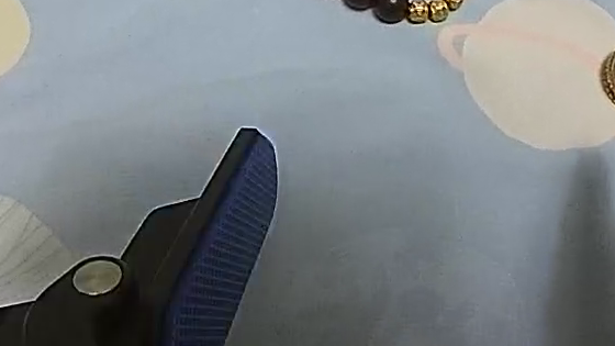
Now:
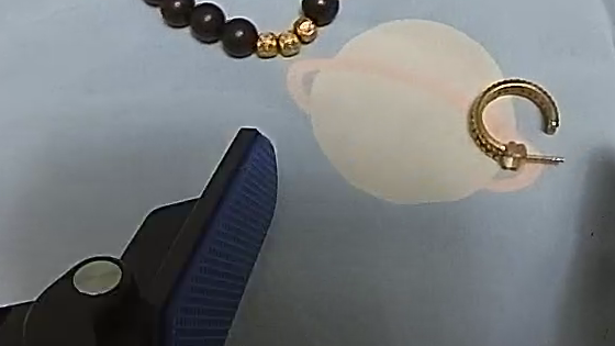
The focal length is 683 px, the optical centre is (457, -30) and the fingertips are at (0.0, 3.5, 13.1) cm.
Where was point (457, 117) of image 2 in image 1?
[591, 73]
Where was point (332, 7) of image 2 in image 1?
out of view
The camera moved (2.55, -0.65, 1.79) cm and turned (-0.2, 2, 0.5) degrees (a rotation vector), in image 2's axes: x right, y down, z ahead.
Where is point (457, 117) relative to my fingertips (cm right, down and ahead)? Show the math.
In image 1: (591, 73)
Lens distortion: small
With the camera's turn undone = (591, 73) rotated by (0.2, -2, -0.5) degrees = (567, 69)
Shift in x = 567 − 457 = 110 px
Pixels from centre = 567 − 457 = 110 px
Depth = (focal length × move right − pixels from centre × move ahead) / shift = (683 × 2.55 − 110 × 1.79) / 110 = (1741.65 − 196.9) / 110 = 1544.75 / 110 = 14.0 cm
Right of the camera = (x − centre x) × depth / focal length = (457 − 457) × 14.0 / 683 = 0.0 cm
Down from the camera = (y − centre y) × depth / focal length = (117 − (-30)) × 14.0 / 683 = 3.0 cm
Offset = (right, down, depth) − fingertips = (0.0, 3.0, 14.0) − (0.0, 3.5, 13.1) = (0.0, -0.5, 0.9) cm
Between the fingers? maybe
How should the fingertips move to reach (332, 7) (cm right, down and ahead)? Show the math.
In image 1: out of view, so can't triangulate
Estimated depth ≈ 14.4 cm
Right of the camera = (x − centre x) × depth / focal length = (332 − 457) × 14.4 / 683 = -2.6 cm
Down from the camera = (y − centre y) × depth / focal length = (7 − (-30)) × 14.4 / 683 = 0.8 cm
Offset = (right, down, depth) − fingertips = (-2.6, 0.8, 14.4) − (0.0, 3.5, 13.1) = (-2.6, -2.7, 1.3) cm
Between the fingers? no
